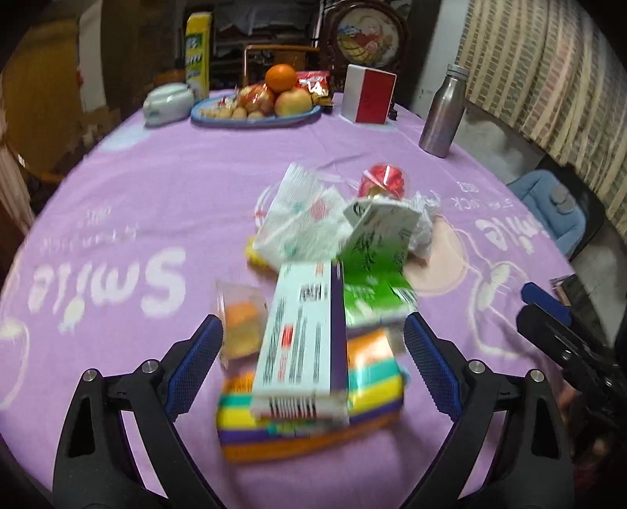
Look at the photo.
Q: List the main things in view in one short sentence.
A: There is a pile of boxes and packets, a plate of fruit, a metal bottle, a red and white box, a yellow can and a small pale lidded pot.
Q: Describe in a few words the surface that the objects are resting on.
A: A table with a printed purple tablecloth.
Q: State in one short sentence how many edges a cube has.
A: A cube has twelve edges.
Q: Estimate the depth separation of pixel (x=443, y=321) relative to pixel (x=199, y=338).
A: Pixel (x=443, y=321) sits 0.098 meters further back.
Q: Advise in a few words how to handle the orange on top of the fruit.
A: Grip it gently around its sides.
